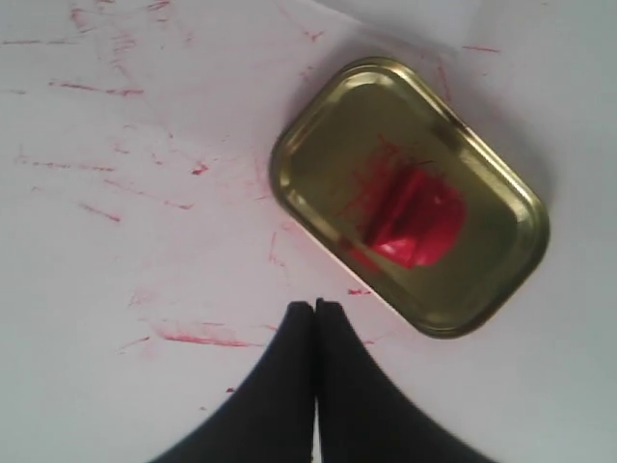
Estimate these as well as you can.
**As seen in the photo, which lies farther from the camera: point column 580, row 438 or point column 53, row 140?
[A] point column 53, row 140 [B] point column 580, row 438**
B

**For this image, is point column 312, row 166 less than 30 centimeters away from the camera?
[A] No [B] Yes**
B

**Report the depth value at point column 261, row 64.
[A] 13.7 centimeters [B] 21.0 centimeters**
B

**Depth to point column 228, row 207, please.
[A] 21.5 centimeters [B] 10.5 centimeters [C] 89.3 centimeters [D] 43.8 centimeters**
A

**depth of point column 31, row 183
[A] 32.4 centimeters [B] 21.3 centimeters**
B

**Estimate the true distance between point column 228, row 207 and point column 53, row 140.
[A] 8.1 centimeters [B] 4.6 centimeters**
A

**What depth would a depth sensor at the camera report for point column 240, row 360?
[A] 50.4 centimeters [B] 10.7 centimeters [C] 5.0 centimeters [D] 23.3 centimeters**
D

